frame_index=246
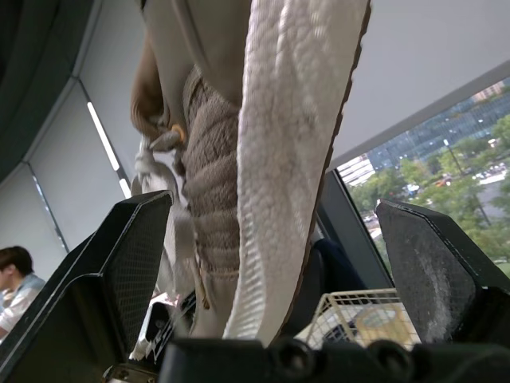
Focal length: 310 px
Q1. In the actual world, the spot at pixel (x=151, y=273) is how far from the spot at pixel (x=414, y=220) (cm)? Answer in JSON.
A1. {"answer_cm": 7.4}

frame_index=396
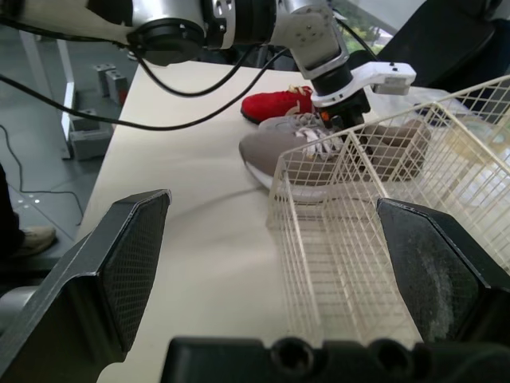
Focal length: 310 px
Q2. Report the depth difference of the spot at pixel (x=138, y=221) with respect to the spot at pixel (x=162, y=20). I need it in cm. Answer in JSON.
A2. {"answer_cm": -18.5}

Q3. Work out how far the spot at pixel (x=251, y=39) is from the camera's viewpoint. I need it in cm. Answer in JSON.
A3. {"answer_cm": 31.6}

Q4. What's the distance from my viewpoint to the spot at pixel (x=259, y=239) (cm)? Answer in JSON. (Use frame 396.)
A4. {"answer_cm": 34.8}

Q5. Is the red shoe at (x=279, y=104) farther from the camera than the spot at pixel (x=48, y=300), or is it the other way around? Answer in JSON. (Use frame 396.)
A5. {"answer": "red shoe at (x=279, y=104)"}

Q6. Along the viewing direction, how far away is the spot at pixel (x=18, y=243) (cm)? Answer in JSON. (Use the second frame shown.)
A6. {"answer_cm": 97.2}

